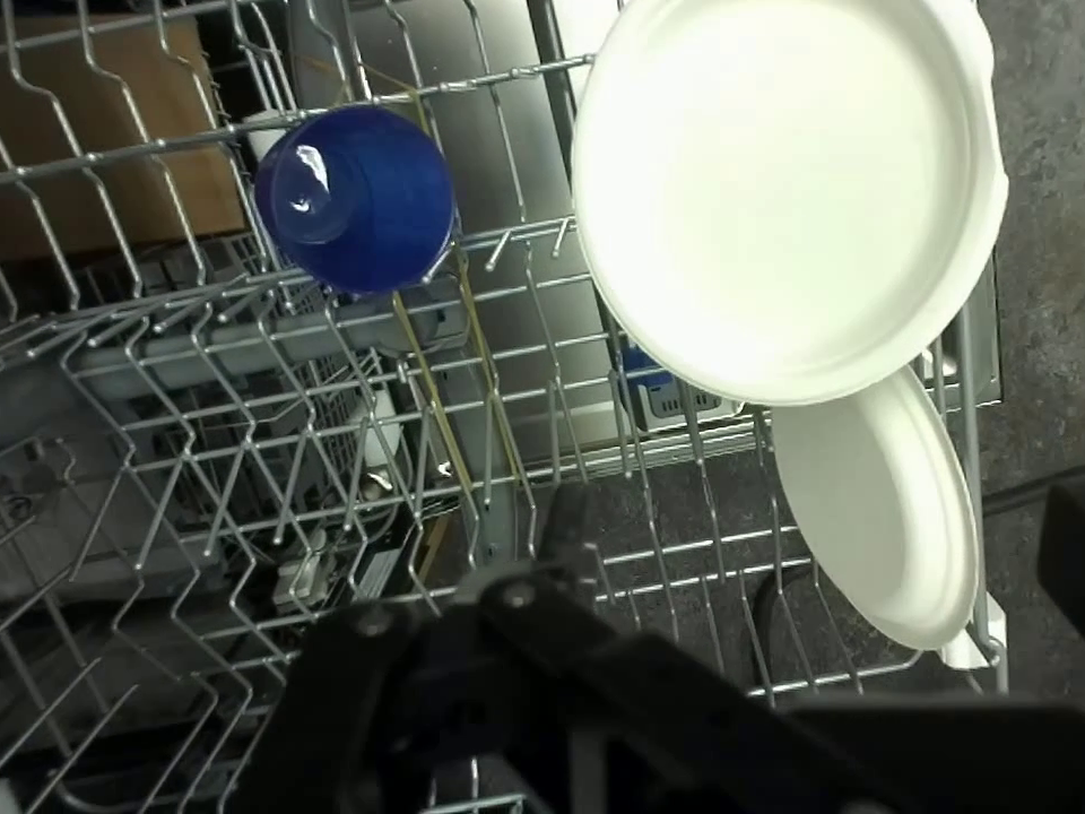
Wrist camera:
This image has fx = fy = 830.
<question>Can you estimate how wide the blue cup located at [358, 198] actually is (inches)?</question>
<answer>Approximately 3.1 in.</answer>
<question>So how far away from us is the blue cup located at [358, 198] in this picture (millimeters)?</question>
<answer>Approximately 343 mm.</answer>
